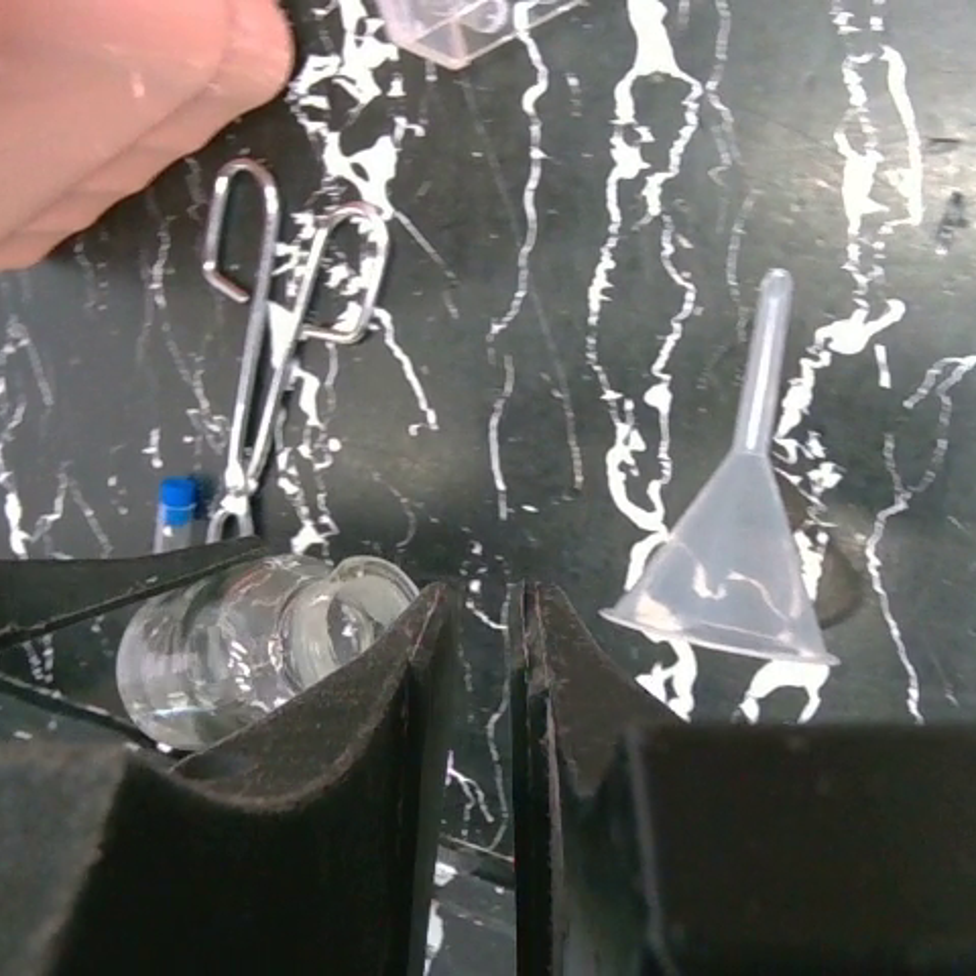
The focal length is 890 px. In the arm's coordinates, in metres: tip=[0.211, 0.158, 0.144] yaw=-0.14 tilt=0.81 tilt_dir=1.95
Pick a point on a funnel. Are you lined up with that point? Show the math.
Funnel: pixel (716, 594)
Where the gripper would land if lowered straight down: (697, 476)
Offset right in the picture ≈ 0.008 m
Offset up in the picture ≈ -0.036 m
Picture right, in the arm's axes = (cos(yaw), sin(yaw)) = (cos(-0.14), sin(-0.14)) = (0.990, -0.140)
Picture up, in the arm's axes = (-sin(yaw), cos(yaw)) = (0.140, 0.990)
Move = offset right × picture right + offset up × picture up = 0.008 × (0.990, -0.140) + (-0.036) × (0.140, 0.990) = (0.003, -0.037) m
New position = tip + move = (0.211, 0.158) + (0.003, -0.037) = (0.214, 0.121) m
Distance to move = √(0.003² + (-0.037)²) = 0.037 m
Lined up (within 0.02 m)? 0.037 ≥ 0.02, so no
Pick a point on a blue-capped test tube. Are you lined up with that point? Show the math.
Blue-capped test tube: pixel (177, 493)
Where the gripper would land if lowered straight down: (697, 476)
Offset right in the picture ≈ -0.204 m
Offset up in the picture ≈ -0.021 m
Picture right, in the arm's axes = (cos(yaw), sin(yaw)) = (cos(-0.14), sin(-0.14)) = (0.990, -0.140)
Picture up, in the arm's axes = (-sin(yaw), cos(yaw)) = (0.140, 0.990)
Move = offset right × picture right + offset up × picture up = -0.204 × (0.990, -0.140) + (-0.021) × (0.140, 0.990) = (-0.205, 0.008) m
New position = tip + move = (0.211, 0.158) + (-0.205, 0.008) = (0.006, 0.166) m
Distance to move = √((-0.205)² + 0.008²) = 0.205 m
Lined up (within 0.02 m)? 0.205 ≥ 0.02, so no
